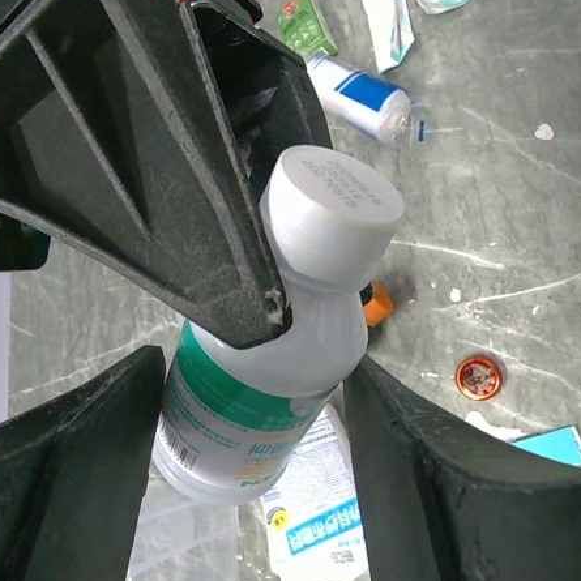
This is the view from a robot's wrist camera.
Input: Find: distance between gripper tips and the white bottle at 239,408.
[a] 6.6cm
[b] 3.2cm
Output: [b] 3.2cm
